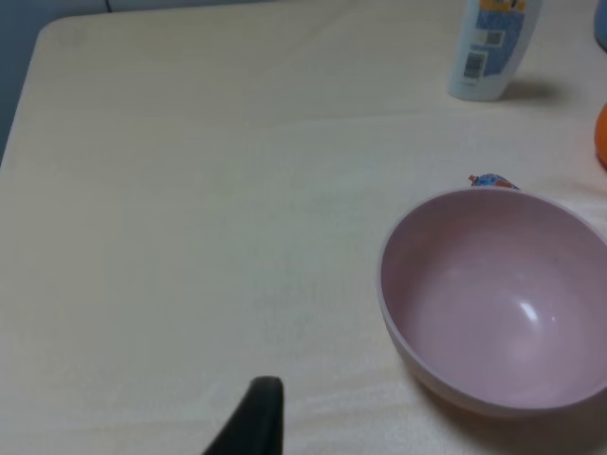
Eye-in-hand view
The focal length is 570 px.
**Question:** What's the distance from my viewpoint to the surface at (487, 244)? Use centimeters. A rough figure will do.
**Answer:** 40 cm

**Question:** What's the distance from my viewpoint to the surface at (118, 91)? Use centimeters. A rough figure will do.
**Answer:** 56 cm

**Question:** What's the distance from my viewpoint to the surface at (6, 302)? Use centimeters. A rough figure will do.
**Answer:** 42 cm

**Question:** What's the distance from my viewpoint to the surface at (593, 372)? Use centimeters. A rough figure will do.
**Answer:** 33 cm

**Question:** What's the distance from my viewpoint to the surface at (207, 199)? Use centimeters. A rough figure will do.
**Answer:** 48 cm

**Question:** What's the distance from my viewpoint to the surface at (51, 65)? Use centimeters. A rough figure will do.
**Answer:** 59 cm

